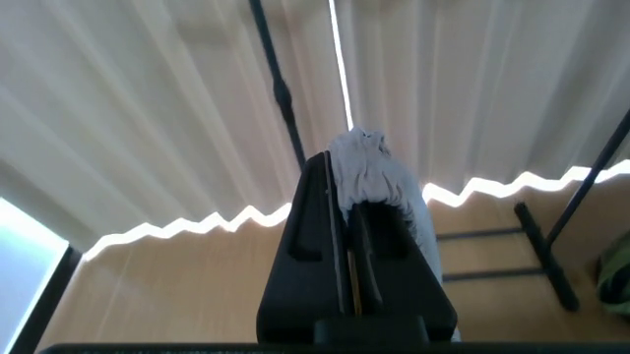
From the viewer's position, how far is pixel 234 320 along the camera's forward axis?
1194mm

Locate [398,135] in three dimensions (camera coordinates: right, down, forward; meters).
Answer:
(0.305, -0.145, 1.099)

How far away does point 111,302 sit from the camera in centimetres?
134.6

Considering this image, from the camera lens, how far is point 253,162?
3.963 ft

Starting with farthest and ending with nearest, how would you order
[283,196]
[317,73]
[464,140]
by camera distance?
[283,196], [464,140], [317,73]

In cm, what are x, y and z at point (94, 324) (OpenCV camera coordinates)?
(-88.3, 60.9, 129.7)

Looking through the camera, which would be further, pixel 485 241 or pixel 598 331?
pixel 485 241

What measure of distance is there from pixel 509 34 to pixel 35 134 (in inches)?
59.27

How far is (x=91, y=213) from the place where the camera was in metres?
1.435

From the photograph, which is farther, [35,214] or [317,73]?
[35,214]

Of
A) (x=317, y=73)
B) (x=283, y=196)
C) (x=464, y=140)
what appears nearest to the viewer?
(x=317, y=73)

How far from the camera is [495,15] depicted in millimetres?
789

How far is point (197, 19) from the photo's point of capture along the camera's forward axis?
31.58 inches

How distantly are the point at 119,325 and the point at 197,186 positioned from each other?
0.640 meters

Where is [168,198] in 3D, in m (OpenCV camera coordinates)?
(-0.599, 0.090, 1.357)

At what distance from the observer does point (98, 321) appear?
1.303 m

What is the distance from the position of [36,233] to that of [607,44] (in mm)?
2166

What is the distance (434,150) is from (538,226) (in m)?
0.487

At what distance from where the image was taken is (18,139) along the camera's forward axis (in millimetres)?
1100

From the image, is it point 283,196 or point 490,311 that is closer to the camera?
point 490,311

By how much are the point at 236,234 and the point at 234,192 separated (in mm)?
216

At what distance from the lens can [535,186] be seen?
1.285 meters

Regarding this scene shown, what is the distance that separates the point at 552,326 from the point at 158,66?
4.678ft
